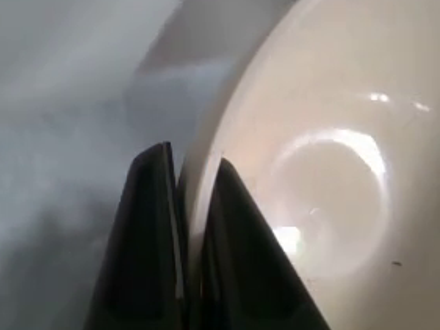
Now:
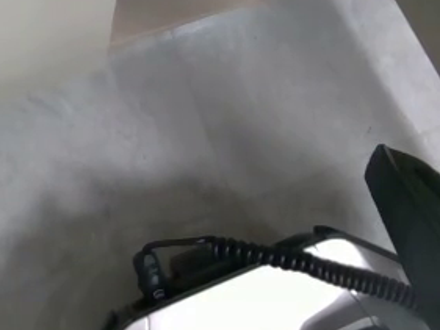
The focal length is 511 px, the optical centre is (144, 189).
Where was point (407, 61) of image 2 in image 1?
hidden
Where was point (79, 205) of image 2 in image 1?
[77, 221]
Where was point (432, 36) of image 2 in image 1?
hidden
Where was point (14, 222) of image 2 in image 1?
[14, 232]
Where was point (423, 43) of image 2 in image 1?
hidden
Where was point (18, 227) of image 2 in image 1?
[16, 237]
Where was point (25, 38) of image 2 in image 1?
[65, 65]
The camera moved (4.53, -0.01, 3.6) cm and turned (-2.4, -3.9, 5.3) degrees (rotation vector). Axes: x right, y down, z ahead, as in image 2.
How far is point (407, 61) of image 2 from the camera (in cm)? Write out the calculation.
Same point in image 1: hidden, so can't triangulate
Depth: about 75.0 cm
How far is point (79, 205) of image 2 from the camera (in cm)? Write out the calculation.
Same point in image 1: (77, 221)
Lens distortion: small
Corrected for the turn = (77, 221) rotated by (2.4, 3.9, -5.3) degrees = (114, 204)
Shift in x = 114 - 79 = 35 px
Pixels from centre = 114 - 144 = -30 px
Depth = (focal length * move right - pixels from centre * move ahead) / shift = (511 * 4.53 - (-30) * 3.6) / 35 = (2314.83 - (-108)) / 35 = 2422.83 / 35 = 69.2 cm
